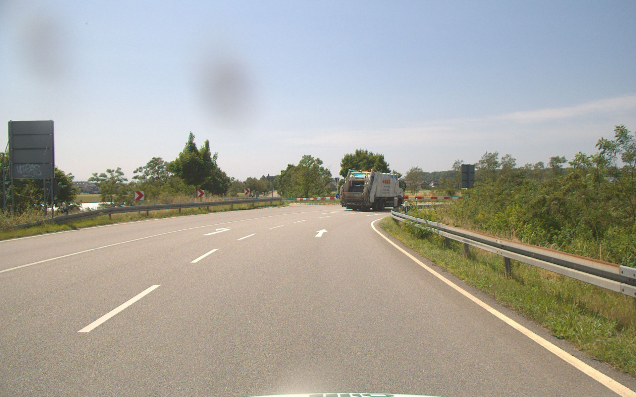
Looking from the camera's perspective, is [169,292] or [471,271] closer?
[169,292]

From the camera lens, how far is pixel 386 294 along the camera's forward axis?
8.37m

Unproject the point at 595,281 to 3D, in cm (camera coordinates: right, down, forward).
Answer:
(336, 101, 659)

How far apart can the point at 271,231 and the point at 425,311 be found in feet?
50.6

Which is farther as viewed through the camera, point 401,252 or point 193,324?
point 401,252

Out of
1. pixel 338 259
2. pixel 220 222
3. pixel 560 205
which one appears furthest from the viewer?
pixel 220 222

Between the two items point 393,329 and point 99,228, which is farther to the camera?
point 99,228

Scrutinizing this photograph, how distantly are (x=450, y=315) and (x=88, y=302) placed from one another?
493cm

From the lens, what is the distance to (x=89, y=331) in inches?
234

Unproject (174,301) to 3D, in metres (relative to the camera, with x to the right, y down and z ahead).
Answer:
(-2.12, 1.46, 7.65)

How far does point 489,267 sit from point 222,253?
658 centimetres

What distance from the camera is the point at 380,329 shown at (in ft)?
20.5

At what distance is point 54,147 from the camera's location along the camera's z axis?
2338 centimetres

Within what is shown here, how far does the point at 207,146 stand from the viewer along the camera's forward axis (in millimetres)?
55163

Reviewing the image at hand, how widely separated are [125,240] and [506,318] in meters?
13.8

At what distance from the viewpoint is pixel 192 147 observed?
181ft

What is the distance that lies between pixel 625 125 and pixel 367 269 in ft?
39.2

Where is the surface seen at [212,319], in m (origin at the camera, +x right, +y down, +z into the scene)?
(-1.36, 1.45, 6.56)

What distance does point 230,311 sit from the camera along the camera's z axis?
23.0 feet

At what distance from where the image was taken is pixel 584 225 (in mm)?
17269

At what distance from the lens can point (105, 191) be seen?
4632cm

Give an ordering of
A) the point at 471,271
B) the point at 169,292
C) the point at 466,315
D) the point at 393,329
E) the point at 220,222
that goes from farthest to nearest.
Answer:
the point at 220,222, the point at 471,271, the point at 169,292, the point at 466,315, the point at 393,329

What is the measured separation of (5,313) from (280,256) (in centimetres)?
706
